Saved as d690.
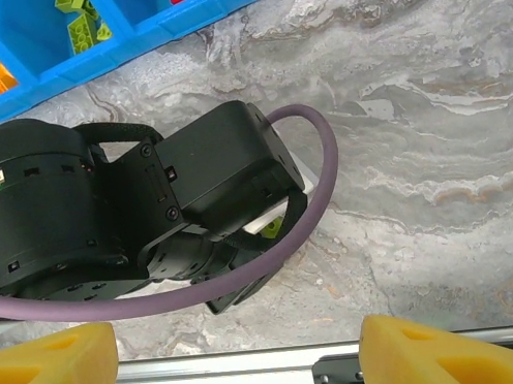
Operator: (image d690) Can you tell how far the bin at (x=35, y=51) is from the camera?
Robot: roughly 49.5 centimetres
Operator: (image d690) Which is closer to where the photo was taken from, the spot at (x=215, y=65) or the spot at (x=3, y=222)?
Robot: the spot at (x=3, y=222)
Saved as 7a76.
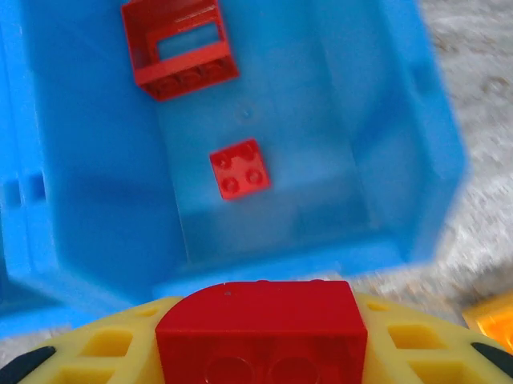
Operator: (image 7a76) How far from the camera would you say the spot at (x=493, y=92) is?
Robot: roughly 19.6 centimetres
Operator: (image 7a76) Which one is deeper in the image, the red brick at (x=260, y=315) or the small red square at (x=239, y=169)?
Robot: the small red square
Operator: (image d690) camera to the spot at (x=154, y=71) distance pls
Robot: roughly 49.3 centimetres
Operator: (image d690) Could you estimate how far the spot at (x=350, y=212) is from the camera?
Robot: roughly 37.8 centimetres
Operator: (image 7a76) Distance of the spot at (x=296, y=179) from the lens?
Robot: roughly 20.9 centimetres
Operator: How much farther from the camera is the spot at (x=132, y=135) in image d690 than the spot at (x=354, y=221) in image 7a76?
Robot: 3.5 centimetres
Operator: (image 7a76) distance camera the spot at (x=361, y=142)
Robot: roughly 17.7 centimetres
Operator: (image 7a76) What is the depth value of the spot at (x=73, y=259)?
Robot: roughly 11.7 centimetres
